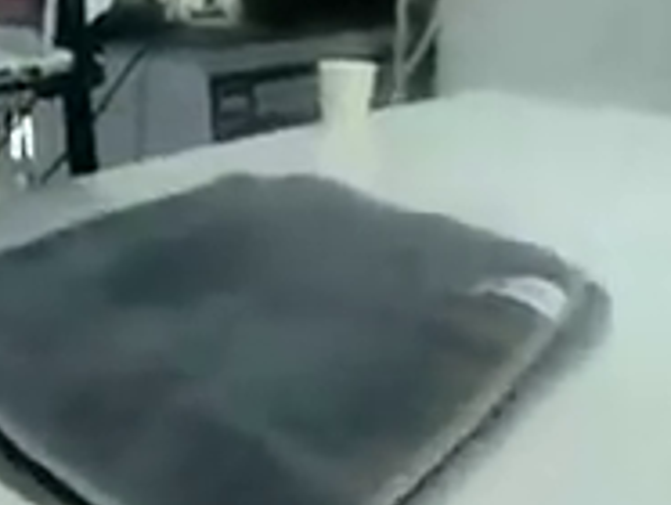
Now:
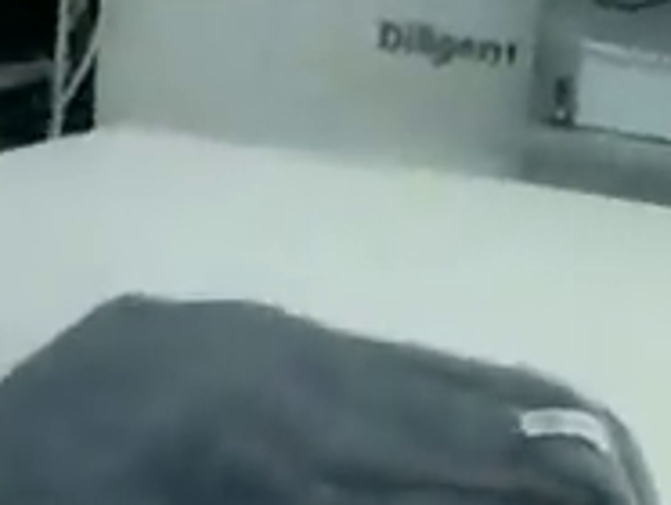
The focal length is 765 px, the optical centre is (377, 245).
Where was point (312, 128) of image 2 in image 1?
[659, 105]
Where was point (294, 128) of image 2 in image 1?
[640, 104]
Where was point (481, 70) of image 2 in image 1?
out of view
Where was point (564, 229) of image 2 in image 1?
out of view
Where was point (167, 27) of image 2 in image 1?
out of view
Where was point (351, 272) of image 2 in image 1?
out of view
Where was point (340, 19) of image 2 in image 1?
out of view
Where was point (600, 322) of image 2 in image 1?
out of view
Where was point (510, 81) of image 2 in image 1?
out of view
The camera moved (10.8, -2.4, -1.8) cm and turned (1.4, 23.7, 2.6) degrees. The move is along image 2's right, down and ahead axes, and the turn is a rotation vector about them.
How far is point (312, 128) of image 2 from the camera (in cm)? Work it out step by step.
Match in image 1: (659, 105)
Lens distortion: too large to triangulate
Depth ~ 293.5 cm
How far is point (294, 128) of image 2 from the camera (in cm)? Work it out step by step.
Match in image 1: (640, 104)
Lens distortion: too large to triangulate
Depth ~ 294.3 cm
